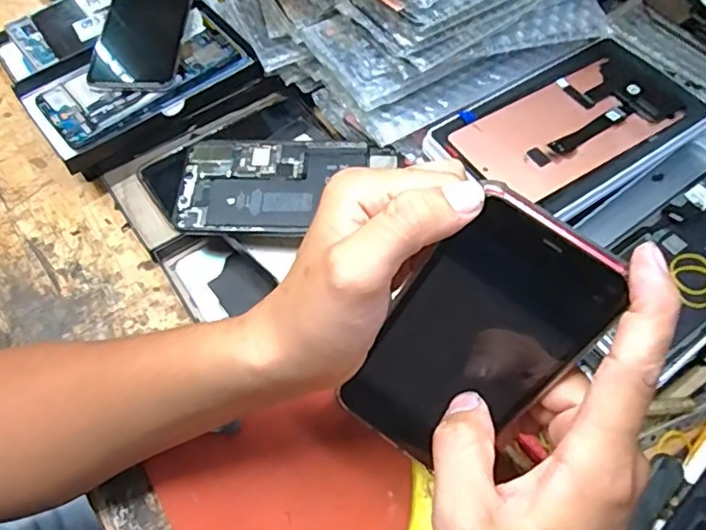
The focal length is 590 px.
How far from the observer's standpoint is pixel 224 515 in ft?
1.12

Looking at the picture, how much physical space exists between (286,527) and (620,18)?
1.381 feet

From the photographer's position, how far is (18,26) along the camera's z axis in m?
0.48

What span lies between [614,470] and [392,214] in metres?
0.12

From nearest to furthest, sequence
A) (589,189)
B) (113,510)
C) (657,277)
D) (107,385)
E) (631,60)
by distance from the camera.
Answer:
1. (657,277)
2. (107,385)
3. (113,510)
4. (589,189)
5. (631,60)

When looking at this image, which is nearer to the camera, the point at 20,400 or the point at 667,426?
the point at 20,400

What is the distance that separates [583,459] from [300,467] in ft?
0.58

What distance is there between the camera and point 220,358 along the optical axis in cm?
26.8

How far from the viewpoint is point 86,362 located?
29.4 cm

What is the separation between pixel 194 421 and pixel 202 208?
0.523 feet

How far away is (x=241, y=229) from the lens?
392mm

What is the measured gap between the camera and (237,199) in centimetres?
39.9

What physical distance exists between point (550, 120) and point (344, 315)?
0.25m

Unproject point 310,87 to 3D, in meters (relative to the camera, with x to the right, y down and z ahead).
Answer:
(-0.035, -0.146, 0.477)

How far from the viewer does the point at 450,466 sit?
0.24 m

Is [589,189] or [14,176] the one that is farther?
[14,176]

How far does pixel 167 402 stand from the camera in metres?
0.28

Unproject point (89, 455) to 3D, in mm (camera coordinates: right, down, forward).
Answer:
(-132, 94, 293)

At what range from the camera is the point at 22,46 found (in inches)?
18.97

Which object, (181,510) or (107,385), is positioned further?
(181,510)

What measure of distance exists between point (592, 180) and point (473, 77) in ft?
0.36

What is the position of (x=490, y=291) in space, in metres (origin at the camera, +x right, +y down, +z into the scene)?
(0.059, 0.011, 0.263)

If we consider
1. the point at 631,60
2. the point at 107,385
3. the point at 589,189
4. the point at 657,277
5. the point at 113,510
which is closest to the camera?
the point at 657,277
